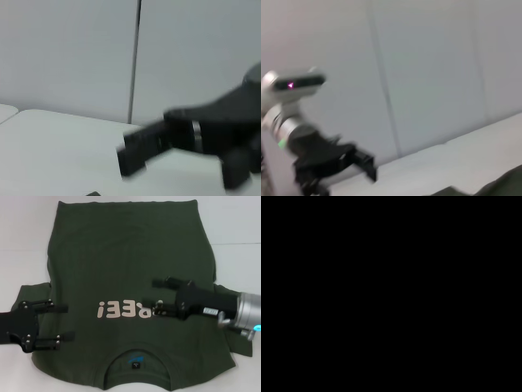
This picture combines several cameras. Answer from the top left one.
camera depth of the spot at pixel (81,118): 37 inches.
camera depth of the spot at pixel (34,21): 37 inches.
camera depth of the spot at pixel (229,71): 35 inches.
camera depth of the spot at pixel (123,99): 37 inches.
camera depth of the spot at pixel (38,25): 37 inches.
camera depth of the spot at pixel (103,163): 30 inches.
